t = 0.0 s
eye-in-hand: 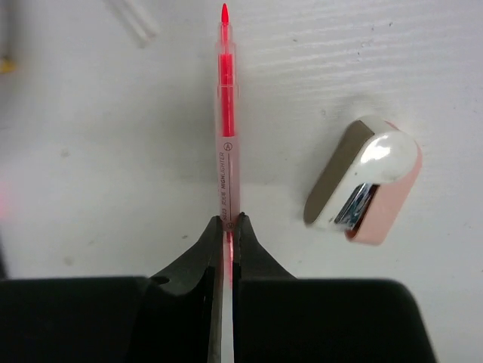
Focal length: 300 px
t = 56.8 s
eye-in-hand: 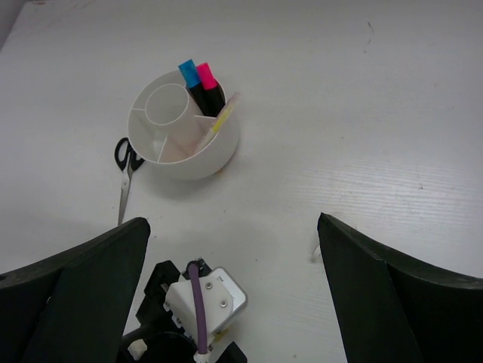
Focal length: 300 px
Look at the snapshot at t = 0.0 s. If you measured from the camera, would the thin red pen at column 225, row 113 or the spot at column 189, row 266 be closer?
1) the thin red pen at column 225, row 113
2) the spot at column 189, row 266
2
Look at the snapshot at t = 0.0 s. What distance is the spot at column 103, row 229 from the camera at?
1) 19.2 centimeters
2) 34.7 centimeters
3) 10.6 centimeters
1
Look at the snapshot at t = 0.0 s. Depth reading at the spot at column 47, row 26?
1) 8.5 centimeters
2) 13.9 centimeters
2
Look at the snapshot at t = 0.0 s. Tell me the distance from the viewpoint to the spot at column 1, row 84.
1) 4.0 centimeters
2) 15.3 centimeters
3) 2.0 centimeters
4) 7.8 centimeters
2
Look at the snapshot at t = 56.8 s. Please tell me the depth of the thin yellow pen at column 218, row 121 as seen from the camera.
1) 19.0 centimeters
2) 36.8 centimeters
2
